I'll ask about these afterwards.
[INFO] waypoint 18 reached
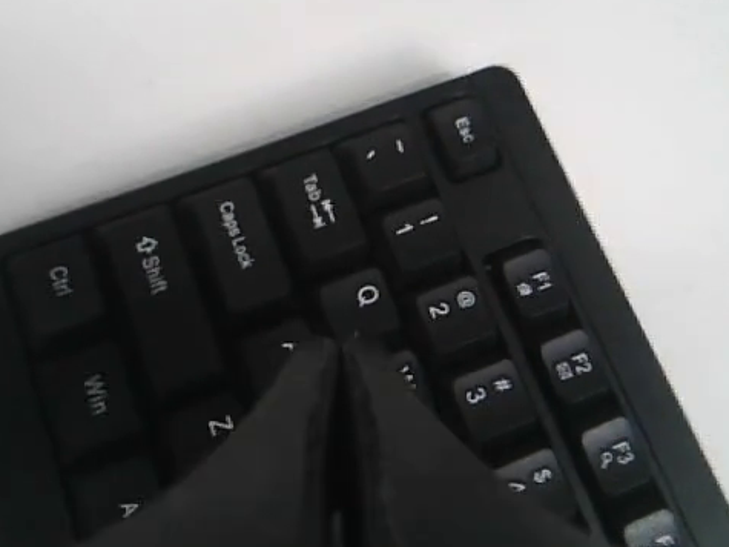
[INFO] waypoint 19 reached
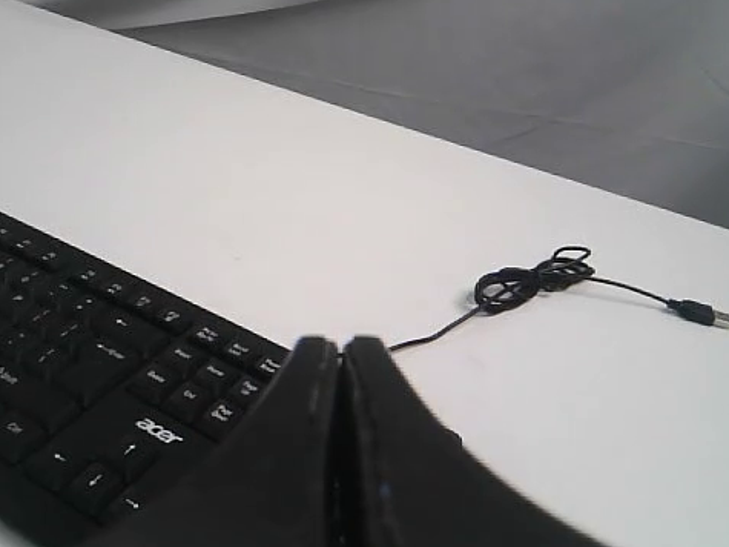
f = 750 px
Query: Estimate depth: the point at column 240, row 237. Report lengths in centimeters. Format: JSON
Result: {"value_cm": 51.2}
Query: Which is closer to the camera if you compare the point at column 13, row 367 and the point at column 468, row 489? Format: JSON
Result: {"value": "point at column 468, row 489"}
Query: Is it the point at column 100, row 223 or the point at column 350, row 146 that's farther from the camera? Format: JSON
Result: {"value": "point at column 350, row 146"}
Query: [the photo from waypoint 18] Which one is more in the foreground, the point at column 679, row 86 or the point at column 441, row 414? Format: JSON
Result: {"value": "point at column 441, row 414"}
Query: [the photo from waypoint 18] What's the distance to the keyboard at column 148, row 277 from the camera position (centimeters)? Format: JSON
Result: {"value_cm": 15.9}
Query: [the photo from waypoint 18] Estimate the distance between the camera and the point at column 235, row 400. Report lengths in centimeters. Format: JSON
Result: {"value_cm": 15.6}
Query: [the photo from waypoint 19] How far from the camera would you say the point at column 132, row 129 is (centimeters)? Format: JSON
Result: {"value_cm": 62.3}
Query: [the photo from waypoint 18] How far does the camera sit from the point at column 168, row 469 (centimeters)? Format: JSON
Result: {"value_cm": 15.3}
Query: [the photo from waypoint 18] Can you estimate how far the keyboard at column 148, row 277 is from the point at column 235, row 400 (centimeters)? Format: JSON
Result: {"value_cm": 3.2}
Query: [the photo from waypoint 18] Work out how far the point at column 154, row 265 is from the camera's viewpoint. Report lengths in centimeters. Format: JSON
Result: {"value_cm": 16.0}
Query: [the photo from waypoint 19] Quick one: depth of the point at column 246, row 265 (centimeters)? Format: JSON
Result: {"value_cm": 48.6}
